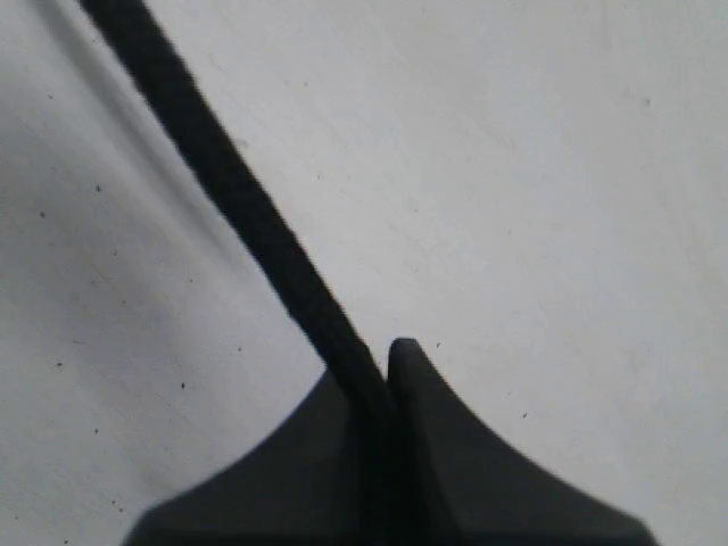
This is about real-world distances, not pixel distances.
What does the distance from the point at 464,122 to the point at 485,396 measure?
12.2 cm

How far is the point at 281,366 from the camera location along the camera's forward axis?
0.674 feet

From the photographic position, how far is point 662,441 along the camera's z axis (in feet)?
1.067

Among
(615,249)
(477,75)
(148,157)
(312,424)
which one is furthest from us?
(615,249)

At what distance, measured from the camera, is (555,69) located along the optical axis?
0.234 metres

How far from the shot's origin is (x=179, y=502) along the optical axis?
58 mm

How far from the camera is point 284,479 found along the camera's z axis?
0.065 metres

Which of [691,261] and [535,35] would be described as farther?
[691,261]

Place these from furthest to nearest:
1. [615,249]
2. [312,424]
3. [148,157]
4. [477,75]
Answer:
[615,249]
[477,75]
[148,157]
[312,424]

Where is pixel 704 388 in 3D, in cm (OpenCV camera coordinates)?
(20.1, 8.1, 33.3)

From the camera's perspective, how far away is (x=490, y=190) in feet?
0.761

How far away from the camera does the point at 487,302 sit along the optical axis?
0.244m

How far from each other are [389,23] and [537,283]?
13.1 centimetres

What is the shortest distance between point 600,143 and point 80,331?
22.2 centimetres

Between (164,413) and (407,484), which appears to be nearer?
(407,484)

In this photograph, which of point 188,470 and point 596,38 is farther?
point 596,38

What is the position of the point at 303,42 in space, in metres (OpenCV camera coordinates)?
(-0.019, -0.068, 0.184)

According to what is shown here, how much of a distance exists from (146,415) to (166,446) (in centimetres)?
1.4

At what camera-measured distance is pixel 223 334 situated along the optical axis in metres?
0.193

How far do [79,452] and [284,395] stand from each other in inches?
2.69

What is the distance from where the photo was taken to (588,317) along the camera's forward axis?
0.275 meters

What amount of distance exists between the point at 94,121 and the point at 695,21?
265mm

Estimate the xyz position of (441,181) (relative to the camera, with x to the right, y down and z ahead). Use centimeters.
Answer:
(3.1, -2.7, 22.0)
